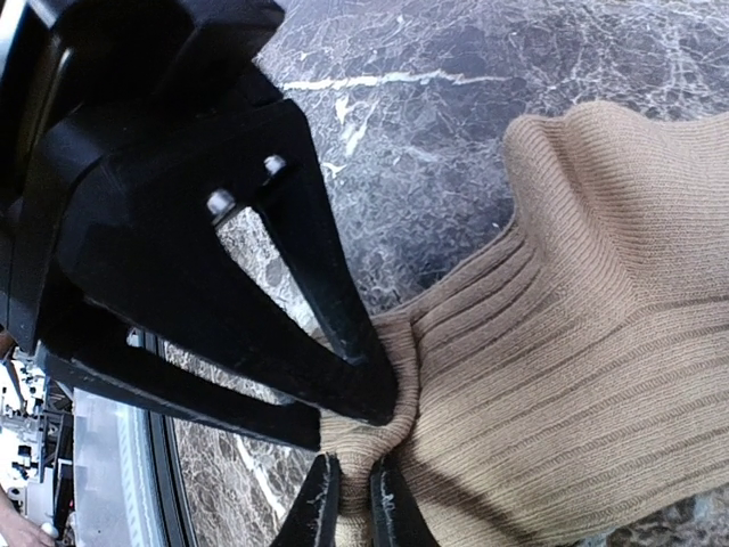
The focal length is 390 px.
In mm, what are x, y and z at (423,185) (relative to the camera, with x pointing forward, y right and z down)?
(122, 22, -29)

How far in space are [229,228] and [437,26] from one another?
15.9 centimetres

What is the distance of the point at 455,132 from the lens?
11.8 cm

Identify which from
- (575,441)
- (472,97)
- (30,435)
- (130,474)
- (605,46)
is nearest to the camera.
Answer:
(575,441)

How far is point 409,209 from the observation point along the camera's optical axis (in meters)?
0.12

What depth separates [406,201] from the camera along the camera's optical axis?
125 millimetres

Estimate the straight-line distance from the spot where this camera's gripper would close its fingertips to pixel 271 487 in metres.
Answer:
0.06

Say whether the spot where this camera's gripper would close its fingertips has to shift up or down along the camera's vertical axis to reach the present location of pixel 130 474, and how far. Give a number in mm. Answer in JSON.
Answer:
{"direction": "down", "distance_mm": 106}

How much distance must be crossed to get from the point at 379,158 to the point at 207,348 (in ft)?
0.34

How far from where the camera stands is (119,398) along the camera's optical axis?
0.252 feet

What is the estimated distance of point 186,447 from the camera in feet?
0.63

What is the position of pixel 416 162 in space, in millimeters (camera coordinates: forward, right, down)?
(127, 21, -38)

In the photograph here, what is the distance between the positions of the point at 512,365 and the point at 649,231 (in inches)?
1.58

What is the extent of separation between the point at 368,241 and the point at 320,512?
0.09 metres

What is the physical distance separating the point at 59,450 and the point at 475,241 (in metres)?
0.84

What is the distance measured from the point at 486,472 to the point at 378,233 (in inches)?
3.24

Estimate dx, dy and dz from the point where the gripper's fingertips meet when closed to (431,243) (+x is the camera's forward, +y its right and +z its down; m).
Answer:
(0.019, 0.022, -0.061)

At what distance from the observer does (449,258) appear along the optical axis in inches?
4.18

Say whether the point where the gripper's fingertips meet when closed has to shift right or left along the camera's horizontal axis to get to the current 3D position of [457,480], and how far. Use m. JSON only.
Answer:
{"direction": "right", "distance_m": 0.023}

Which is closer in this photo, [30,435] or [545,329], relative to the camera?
[545,329]

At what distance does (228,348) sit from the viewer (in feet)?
0.20

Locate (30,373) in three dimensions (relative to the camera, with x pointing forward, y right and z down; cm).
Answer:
(251.9, -282.4, 86.3)

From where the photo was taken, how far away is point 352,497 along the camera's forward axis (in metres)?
0.08

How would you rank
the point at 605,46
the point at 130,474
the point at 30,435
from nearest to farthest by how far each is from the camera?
the point at 605,46
the point at 130,474
the point at 30,435

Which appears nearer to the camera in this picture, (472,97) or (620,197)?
(620,197)

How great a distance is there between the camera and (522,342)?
0.08 meters
